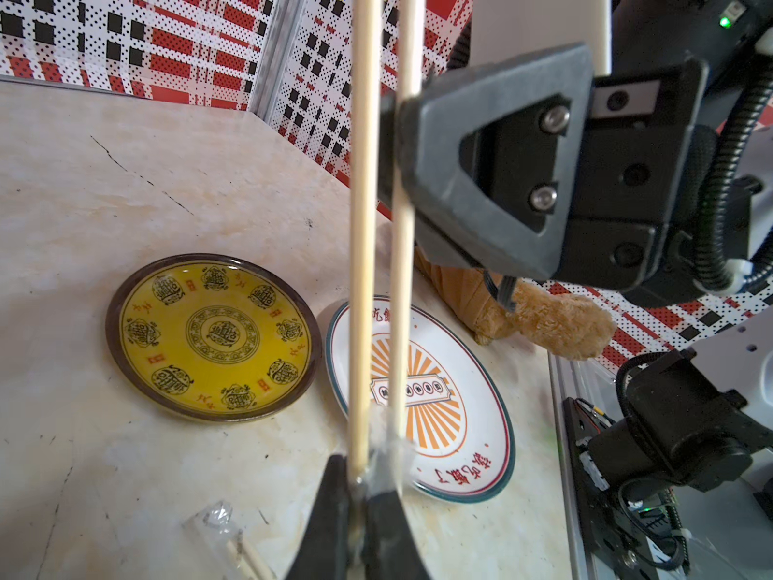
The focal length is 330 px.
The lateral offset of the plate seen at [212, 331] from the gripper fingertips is 11 cm to the left.
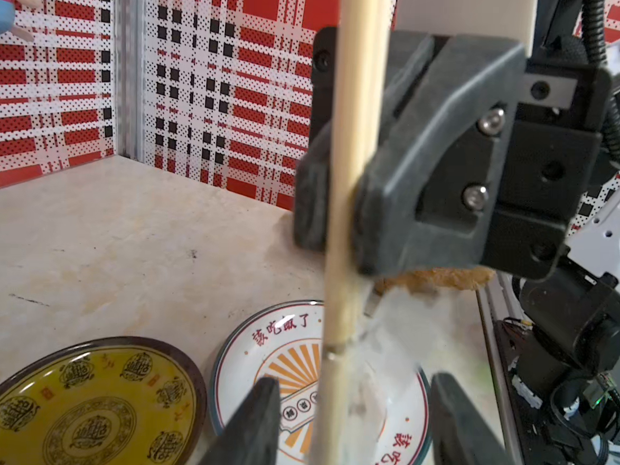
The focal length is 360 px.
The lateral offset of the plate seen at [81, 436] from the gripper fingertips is 19 cm to the left.
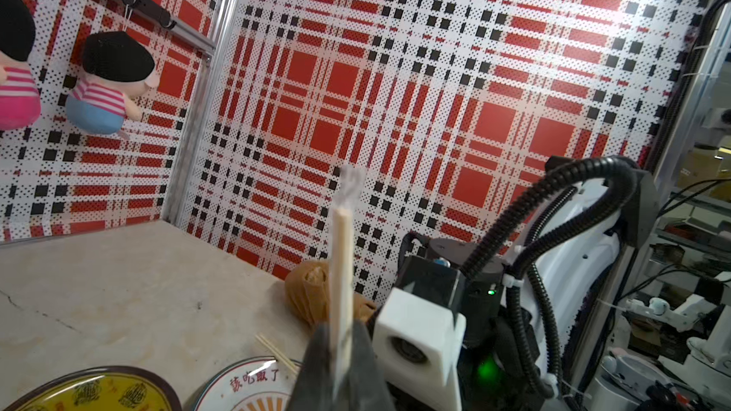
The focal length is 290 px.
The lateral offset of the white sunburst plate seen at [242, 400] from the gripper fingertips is 11 cm to the left.
